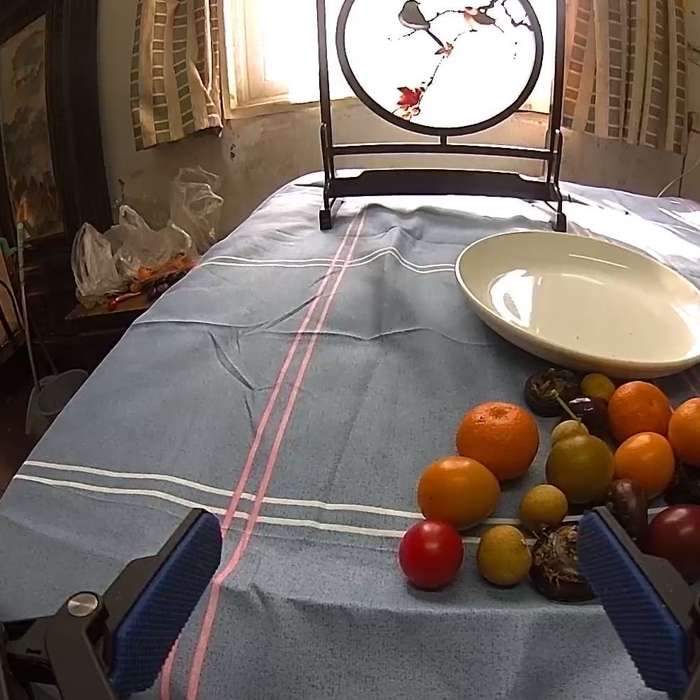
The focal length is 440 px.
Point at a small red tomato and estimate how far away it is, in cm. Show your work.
Pixel: (432, 545)
Endpoints: (398, 555), (463, 555)
Span in pixels = 463 - 398 = 65 px
Real span ≈ 2.9 cm
Depth = focal length · real span / span in pixels = 440 · 2.9 / 65 = 19.6 cm
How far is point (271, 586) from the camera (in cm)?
17.5
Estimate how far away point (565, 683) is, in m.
0.133
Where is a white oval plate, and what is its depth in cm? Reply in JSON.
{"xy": [578, 302], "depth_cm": 39.2}
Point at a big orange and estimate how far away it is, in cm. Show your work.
Pixel: (500, 436)
Endpoints: (466, 415), (533, 458)
Span in pixels = √((533 - 466)² + (458 - 415)²) = 80 px
Real span ≈ 4.3 cm
Depth = focal length · real span / span in pixels = 440 · 4.3 / 80 = 23.6 cm
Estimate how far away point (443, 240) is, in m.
0.529
